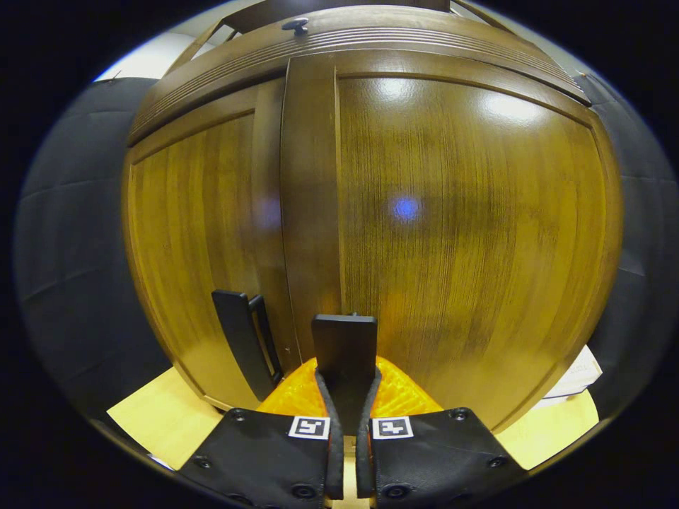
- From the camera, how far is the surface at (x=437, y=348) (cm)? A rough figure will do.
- 14 centimetres.
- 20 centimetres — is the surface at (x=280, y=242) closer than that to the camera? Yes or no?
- Yes.
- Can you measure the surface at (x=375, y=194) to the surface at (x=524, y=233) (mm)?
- 101 millimetres.
